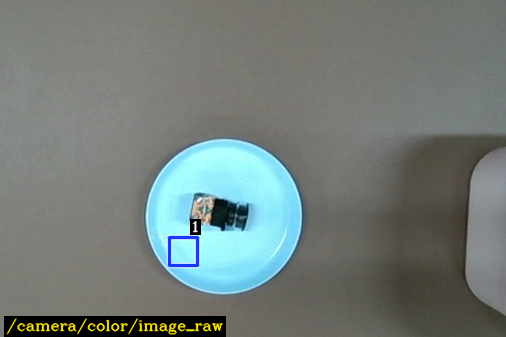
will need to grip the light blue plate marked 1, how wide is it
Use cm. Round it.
19 cm

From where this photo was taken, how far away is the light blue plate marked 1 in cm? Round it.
61 cm

